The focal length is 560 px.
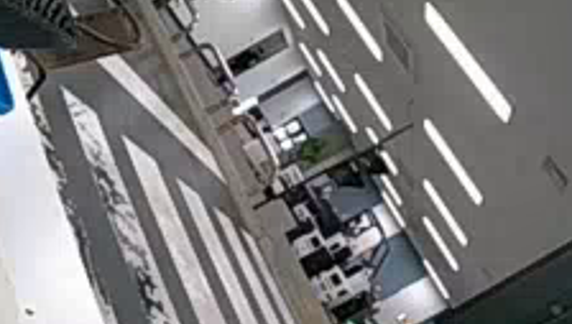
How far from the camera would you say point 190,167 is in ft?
18.56

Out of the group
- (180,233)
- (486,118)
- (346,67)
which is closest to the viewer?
(180,233)

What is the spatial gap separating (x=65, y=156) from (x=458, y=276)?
284.89 inches

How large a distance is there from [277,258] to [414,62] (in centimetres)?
316.0

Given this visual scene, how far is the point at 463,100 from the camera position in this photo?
541.9 cm

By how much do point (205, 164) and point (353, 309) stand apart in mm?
4173

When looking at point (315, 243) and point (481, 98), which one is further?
point (315, 243)

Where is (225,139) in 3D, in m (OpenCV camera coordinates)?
(-0.854, -0.316, 7.900)

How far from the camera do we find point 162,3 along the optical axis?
7.76 m

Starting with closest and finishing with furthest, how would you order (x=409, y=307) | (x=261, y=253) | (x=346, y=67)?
(x=261, y=253), (x=346, y=67), (x=409, y=307)

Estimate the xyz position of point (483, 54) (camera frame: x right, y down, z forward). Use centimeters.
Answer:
(156.2, -84.3, 445.1)

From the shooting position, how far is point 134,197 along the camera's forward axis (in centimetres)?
350.4

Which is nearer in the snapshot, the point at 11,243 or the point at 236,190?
the point at 11,243

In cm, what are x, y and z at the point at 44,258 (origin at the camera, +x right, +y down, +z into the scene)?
(-27.7, 11.2, 62.5)

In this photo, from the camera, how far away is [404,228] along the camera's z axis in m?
8.97

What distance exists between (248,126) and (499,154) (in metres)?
3.77

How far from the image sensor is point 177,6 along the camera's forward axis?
7.85m

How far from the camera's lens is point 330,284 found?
887.0cm

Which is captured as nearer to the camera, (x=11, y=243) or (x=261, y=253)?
(x=11, y=243)

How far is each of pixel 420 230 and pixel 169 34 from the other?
4.92 metres

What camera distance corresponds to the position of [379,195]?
354.49 inches

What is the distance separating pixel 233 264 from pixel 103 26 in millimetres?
3300

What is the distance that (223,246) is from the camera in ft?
16.88
